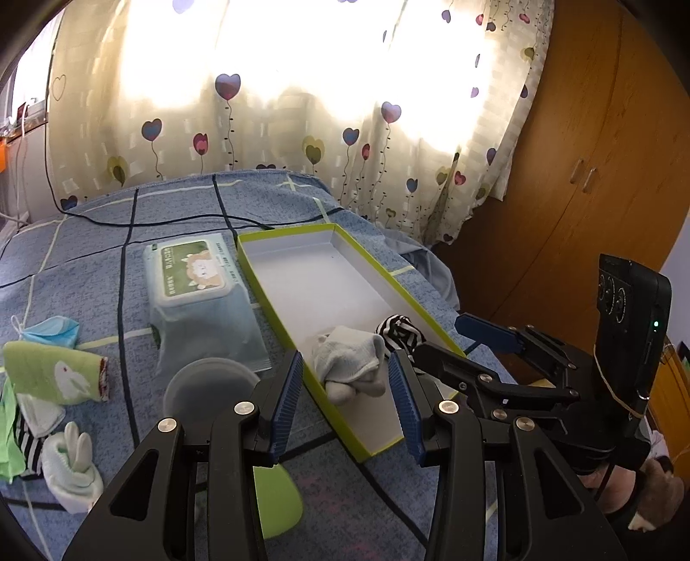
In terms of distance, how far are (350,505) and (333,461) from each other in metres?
0.04

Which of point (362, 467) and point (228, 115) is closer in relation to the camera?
point (362, 467)

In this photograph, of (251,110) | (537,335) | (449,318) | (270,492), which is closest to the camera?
(270,492)

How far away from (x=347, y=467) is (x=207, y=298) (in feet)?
0.57

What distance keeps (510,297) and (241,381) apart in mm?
994

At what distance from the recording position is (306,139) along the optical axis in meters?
0.58

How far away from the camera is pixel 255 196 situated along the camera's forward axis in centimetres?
45.0

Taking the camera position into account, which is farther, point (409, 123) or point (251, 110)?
point (409, 123)

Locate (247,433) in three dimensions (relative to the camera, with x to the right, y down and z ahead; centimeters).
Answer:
(-3.0, 4.5, 7.0)

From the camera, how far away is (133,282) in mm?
244

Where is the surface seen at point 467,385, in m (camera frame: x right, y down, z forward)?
(0.065, 0.050, 0.122)

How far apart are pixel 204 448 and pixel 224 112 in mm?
619

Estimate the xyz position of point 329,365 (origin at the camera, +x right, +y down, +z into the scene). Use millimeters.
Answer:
(-10, 56, 192)

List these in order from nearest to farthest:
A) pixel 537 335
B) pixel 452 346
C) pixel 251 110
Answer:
pixel 537 335
pixel 452 346
pixel 251 110

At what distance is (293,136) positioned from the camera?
0.55 m

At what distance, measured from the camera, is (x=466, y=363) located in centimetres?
13.2

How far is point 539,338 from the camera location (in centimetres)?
17.0

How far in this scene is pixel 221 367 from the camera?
15.6cm

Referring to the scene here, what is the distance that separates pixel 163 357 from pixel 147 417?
6.1cm

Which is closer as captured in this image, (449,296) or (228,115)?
(228,115)

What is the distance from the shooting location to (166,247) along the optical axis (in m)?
0.22

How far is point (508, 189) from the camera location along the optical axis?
77.6 cm

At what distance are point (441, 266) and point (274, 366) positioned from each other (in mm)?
672
